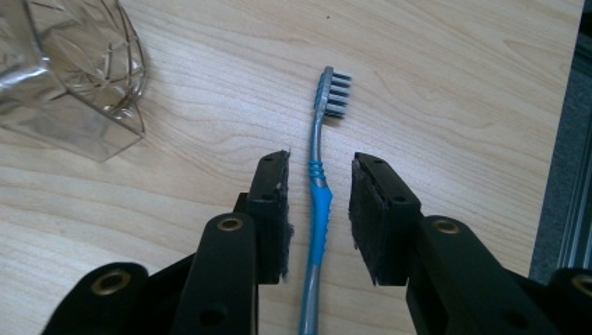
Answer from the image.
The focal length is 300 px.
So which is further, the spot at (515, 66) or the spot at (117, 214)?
The more distant is the spot at (515, 66).
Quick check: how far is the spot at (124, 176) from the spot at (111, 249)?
It's about 1.4 in.
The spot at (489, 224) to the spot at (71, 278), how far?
The distance is about 8.4 in.
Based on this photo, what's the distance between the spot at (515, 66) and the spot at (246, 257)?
~8.5 in
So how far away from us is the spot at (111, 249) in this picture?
Maybe 5.7 in.
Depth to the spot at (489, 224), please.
Around 6.5 in.
